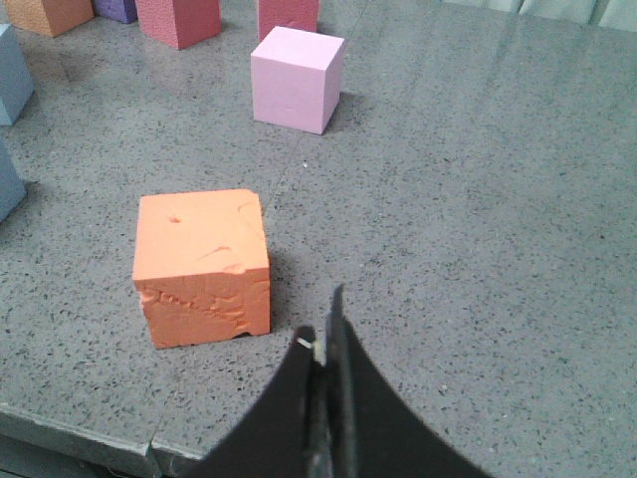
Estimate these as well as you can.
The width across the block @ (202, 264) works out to 63 mm.
